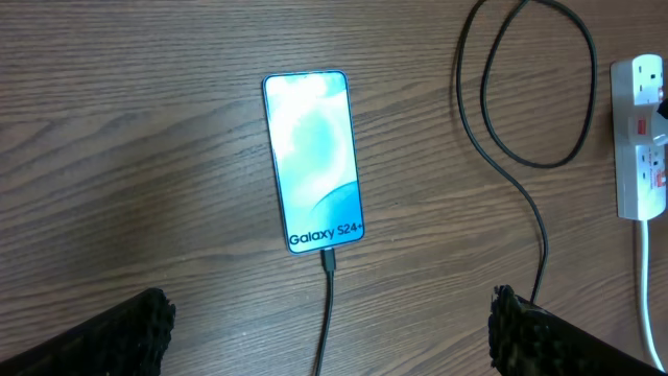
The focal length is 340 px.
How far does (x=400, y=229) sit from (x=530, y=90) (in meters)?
0.225

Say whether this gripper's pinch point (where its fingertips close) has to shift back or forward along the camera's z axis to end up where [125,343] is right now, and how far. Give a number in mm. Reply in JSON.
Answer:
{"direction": "back", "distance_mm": 18}

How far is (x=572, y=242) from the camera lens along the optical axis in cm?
43.2

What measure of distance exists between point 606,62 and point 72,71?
0.568 meters

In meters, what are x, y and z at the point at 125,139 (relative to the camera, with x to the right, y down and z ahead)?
(-0.163, -0.038, 0.263)

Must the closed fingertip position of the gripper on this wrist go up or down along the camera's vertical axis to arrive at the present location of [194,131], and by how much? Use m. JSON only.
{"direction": "up", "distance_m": 0.081}

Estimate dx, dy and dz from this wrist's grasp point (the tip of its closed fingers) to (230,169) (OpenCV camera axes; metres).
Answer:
(-0.088, -0.050, 0.194)

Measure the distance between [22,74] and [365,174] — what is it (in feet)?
0.907

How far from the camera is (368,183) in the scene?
0.332 m

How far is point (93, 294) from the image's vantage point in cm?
26.5

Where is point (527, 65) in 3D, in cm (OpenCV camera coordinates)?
(21.9, -14.0, 38.2)

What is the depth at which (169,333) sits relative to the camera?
9.8 cm

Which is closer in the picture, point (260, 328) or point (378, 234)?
point (260, 328)

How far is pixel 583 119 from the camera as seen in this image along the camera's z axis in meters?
0.418

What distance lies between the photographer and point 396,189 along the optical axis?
1.123ft

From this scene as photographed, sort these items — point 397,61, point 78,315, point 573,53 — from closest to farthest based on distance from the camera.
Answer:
point 78,315 → point 397,61 → point 573,53

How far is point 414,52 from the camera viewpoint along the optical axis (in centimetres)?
33.5

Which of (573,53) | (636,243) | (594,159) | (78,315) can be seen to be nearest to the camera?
(78,315)

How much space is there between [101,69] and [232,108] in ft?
0.320

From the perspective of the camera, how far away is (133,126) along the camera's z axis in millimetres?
264

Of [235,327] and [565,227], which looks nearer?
[235,327]

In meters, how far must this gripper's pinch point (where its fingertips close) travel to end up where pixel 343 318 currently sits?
0.260

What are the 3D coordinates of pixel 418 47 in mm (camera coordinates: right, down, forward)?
(83, -140, 336)

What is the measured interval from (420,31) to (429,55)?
25 mm

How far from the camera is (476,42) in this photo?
0.357 m

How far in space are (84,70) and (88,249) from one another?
0.135m

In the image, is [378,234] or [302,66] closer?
[302,66]
